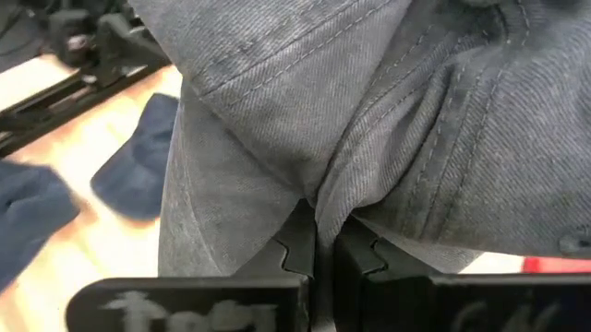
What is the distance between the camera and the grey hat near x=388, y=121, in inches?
3.4 inches
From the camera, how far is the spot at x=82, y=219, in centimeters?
46.2 centimeters
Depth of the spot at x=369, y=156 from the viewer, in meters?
0.085 meters
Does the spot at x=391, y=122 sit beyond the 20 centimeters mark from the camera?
No
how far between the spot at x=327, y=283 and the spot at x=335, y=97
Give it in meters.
0.053 meters
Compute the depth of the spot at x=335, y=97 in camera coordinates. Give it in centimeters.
8.6 centimeters
